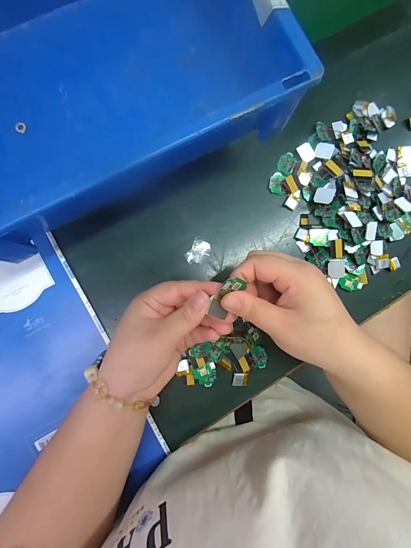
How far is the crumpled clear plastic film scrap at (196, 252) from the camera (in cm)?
30.5
